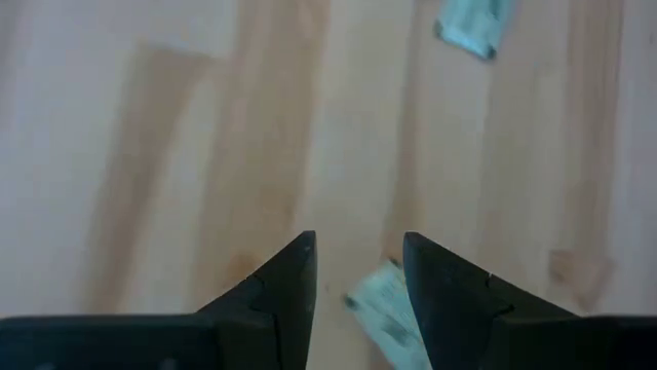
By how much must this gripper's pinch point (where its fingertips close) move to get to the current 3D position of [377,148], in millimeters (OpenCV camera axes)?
(12, -38, 53)

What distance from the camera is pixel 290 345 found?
0.068m

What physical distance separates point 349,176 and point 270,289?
98 millimetres

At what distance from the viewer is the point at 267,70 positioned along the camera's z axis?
0.521ft

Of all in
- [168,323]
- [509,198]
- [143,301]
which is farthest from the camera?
[509,198]

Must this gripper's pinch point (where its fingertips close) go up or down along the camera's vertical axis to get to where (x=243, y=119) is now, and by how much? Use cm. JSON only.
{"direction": "up", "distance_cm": 5.1}

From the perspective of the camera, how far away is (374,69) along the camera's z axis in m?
0.166

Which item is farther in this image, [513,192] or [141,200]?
[513,192]

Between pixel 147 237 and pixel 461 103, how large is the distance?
0.164 meters

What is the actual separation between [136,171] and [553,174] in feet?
0.679

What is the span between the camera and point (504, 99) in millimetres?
174

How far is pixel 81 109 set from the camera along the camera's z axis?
14.6 centimetres

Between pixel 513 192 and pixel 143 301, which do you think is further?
pixel 513 192

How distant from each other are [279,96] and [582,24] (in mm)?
173

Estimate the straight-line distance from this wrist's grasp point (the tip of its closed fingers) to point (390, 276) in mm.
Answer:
57

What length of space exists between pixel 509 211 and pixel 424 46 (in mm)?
95

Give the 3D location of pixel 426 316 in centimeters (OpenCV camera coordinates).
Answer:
(2.5, 3.4, 8.7)

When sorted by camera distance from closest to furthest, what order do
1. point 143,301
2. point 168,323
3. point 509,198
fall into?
point 168,323, point 143,301, point 509,198

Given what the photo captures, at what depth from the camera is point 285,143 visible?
0.516 ft

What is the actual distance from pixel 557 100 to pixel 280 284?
0.185m

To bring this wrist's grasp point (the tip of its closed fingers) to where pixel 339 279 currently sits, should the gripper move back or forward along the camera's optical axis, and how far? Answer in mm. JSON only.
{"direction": "forward", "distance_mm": 46}

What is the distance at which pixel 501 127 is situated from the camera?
0.566 feet

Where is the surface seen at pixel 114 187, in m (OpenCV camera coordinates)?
(-0.096, 0.000, 0.146)

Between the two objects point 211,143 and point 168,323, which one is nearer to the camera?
point 168,323

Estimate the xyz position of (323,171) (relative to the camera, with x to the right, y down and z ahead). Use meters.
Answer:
(-0.004, -0.008, 0.159)

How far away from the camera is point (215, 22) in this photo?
6.19 inches

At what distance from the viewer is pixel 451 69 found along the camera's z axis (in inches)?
6.74
